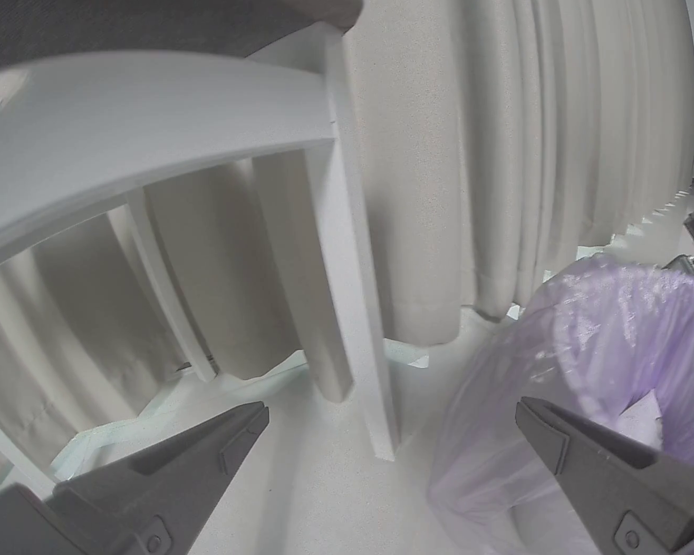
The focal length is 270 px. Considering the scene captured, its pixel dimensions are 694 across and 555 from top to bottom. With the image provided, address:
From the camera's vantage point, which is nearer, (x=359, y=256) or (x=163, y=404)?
(x=359, y=256)

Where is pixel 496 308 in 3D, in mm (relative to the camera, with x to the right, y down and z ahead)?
(281, 61, 468)

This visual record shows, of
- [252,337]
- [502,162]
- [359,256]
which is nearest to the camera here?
[359,256]

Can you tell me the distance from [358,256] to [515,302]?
0.446 metres

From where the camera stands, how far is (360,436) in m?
0.346

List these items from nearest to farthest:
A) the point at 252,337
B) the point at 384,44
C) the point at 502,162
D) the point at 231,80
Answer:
the point at 231,80
the point at 384,44
the point at 502,162
the point at 252,337

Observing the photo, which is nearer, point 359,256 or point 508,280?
point 359,256

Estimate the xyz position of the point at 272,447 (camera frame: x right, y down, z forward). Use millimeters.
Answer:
(-111, 241, 353)

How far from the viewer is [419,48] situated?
0.861ft

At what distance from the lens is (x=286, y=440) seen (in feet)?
1.181

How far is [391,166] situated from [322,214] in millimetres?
219

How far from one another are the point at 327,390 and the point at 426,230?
267mm

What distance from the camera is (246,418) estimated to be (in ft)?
0.275

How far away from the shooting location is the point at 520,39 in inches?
10.32

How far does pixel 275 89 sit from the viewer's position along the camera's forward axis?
10.4 cm

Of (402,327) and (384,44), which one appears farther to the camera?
(402,327)

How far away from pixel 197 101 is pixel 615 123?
90.9 centimetres

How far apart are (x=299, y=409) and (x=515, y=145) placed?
0.524 m

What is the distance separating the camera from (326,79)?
0.431 feet

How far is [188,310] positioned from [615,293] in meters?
0.572

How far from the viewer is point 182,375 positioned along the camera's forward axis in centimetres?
51.2

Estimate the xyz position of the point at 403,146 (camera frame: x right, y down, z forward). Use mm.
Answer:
(70, -171, 329)

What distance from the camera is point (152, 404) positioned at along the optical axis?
443mm
